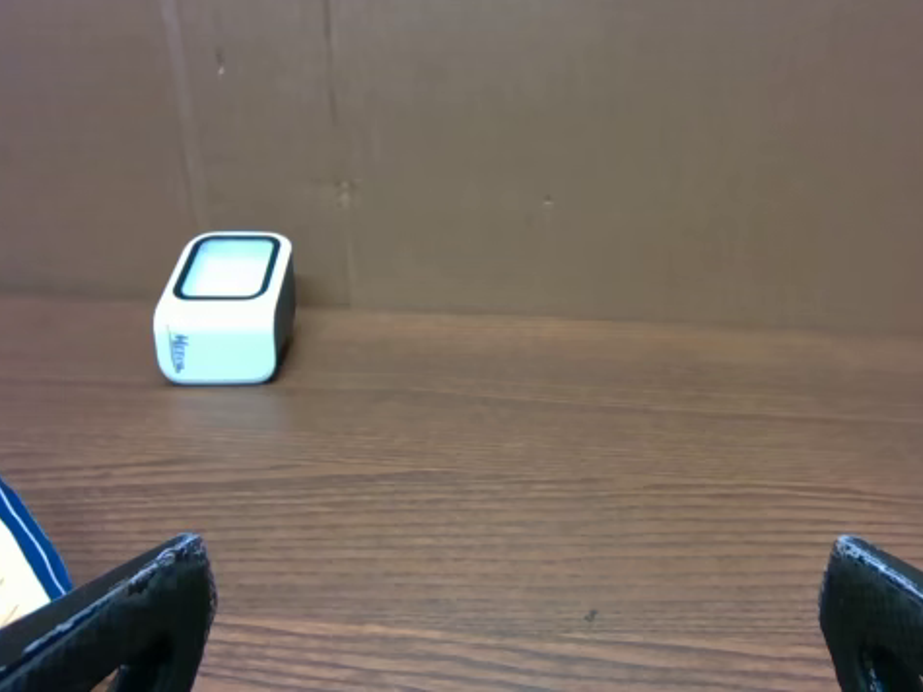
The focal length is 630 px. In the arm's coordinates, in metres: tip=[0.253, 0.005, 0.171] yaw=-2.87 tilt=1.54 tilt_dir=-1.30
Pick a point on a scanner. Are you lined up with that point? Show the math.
Scanner: pixel (222, 310)
Going straight down, the gripper lands: below the picture
Offset right in the picture ≈ -0.218 m
Offset up in the picture ≈ 0.365 m
Picture right, in the arm's axes = (cos(yaw), sin(yaw)) = (cos(-2.87), sin(-2.87)) = (-0.963, -0.268)
Picture up, in the arm's axes = (-sin(yaw), cos(yaw)) = (0.268, -0.963)
Move = offset right × picture right + offset up × picture up = -0.218 × (-0.963, -0.268) + 0.365 × (0.268, -0.963) = (0.308, -0.293) m
Target = tip + move = (0.253, 0.005) + (0.308, -0.293) = (0.561, -0.288) m
Distance to move = √(0.308² + (-0.293)²) = 0.425 m
Lined up (within 0.02 m)? 0.425 ≥ 0.02, so no
